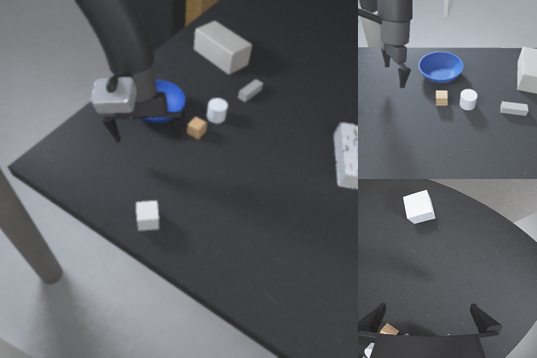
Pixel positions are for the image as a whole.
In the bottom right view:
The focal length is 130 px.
Please estimate how far the cube at pixel (389, 330) lies ahead of the gripper tips along its pointing axis.
about 3.5 centimetres

Checking alignment with the block at pixel (419, 207): does the arm go left or right?
left

Shift needed to aim at the cube at pixel (389, 330), excluding any forward motion?
7.1 centimetres left, then 8.0 centimetres down

Quick one: depth of the block at pixel (419, 207)?
about 15.0 centimetres

To line the tool tip up with the block at pixel (419, 207), do you move up or down in the image?
up

